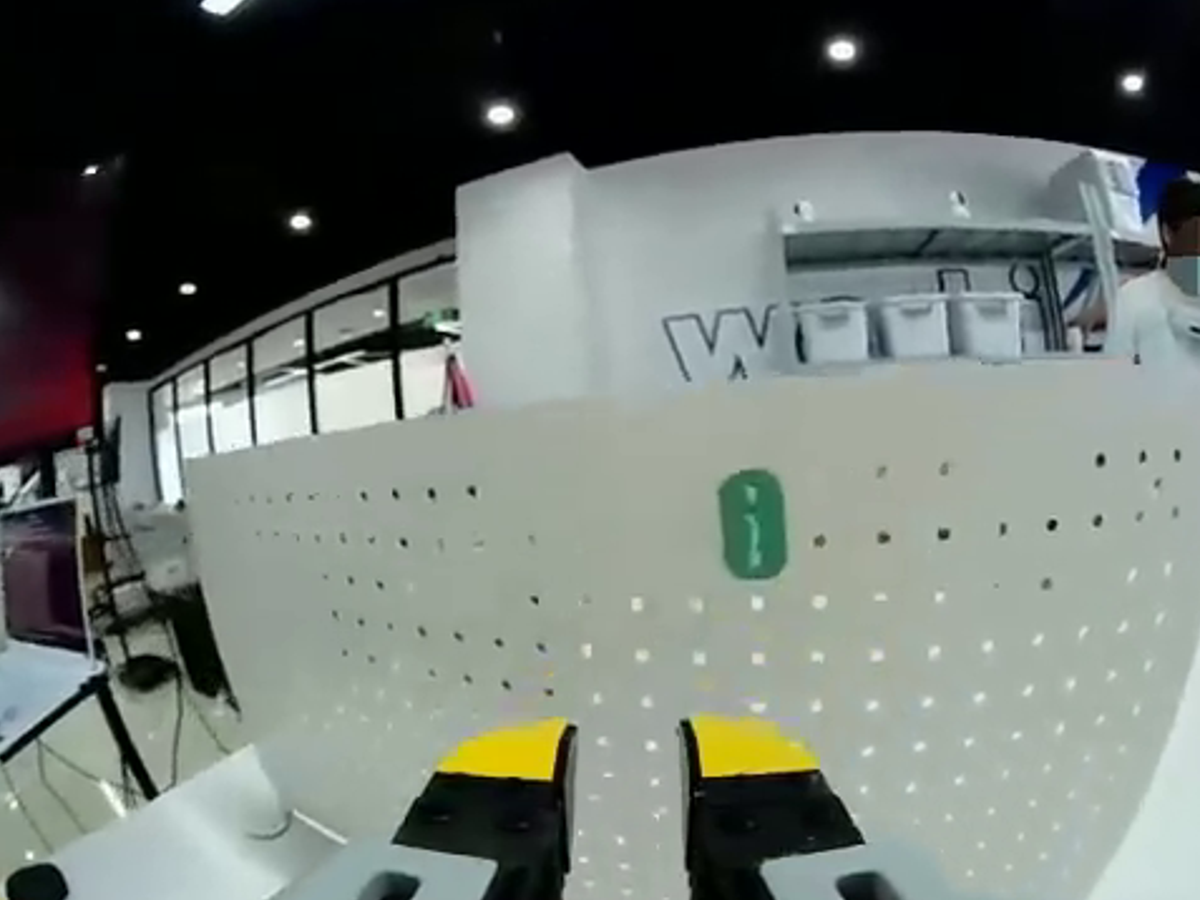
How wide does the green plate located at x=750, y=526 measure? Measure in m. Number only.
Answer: 0.027
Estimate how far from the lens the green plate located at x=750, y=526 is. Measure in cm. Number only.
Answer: 20.8
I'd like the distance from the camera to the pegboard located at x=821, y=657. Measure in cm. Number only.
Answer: 20.5
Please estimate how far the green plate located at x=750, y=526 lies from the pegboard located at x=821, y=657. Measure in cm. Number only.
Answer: 6.6
